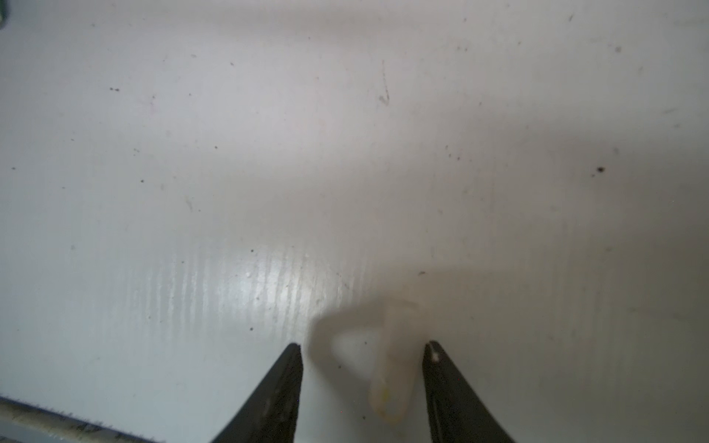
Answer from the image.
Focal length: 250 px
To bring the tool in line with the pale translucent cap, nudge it right.
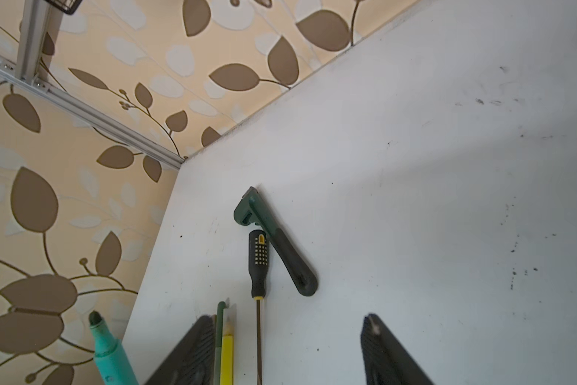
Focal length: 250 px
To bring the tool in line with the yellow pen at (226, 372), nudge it left.
